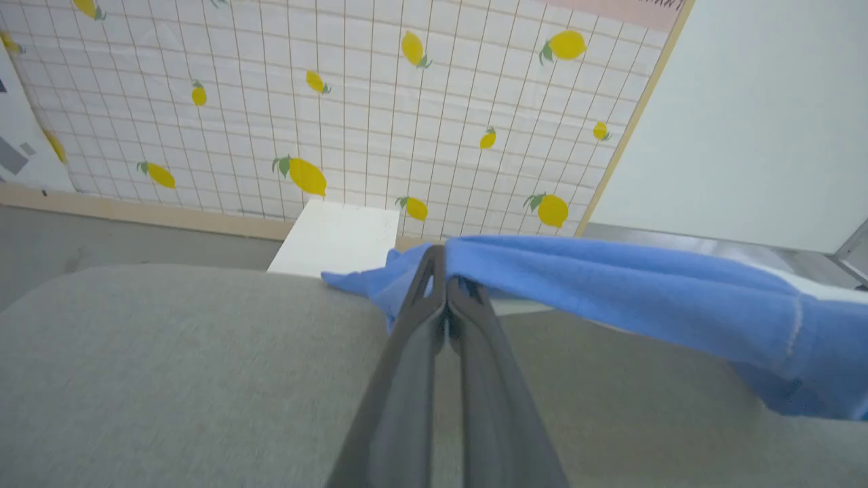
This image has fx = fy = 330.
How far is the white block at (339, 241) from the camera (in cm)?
69.2
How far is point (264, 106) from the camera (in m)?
0.675
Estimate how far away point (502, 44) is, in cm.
61.2
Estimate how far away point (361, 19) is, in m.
0.587
